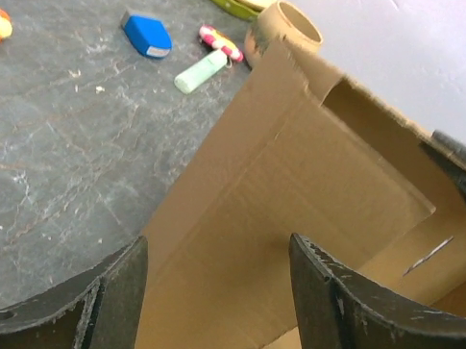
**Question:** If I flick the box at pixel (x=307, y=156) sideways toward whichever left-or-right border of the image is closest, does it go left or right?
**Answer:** right

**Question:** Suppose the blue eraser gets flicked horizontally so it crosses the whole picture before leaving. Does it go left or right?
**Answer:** right

